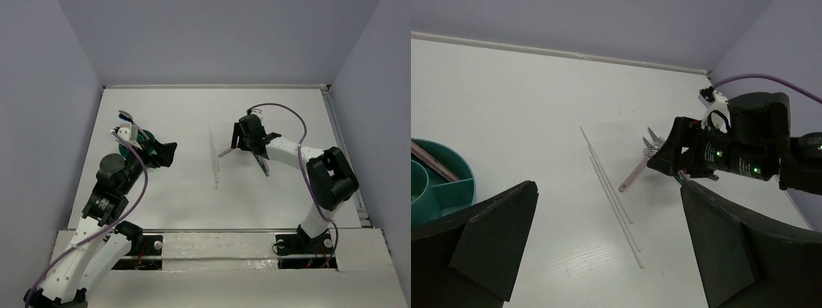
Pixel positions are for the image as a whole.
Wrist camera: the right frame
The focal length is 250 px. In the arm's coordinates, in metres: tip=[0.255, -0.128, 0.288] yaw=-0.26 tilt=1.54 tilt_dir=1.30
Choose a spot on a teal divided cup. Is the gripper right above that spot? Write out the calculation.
Teal divided cup: pixel (449, 189)
Where the gripper would land: (538, 279)
Error right in the picture ≈ -0.129 m
Error up in the picture ≈ 0.072 m
Picture right, in the arm's axes = (cos(yaw), sin(yaw)) = (cos(-0.26), sin(-0.26)) = (0.966, -0.257)
Picture up, in the arm's axes = (-sin(yaw), cos(yaw)) = (0.257, 0.966)
Move = error right × picture right + error up × picture up = -0.129 × (0.966, -0.257) + 0.072 × (0.257, 0.966) = (-0.106, 0.103) m
New position = tip + move = (0.255, -0.128) + (-0.106, 0.103) = (0.149, -0.025) m
Length of the move = √((-0.106)² + 0.103²) = 0.148 m
Lined up (within 0.02 m)? 0.148 ≥ 0.02, so no
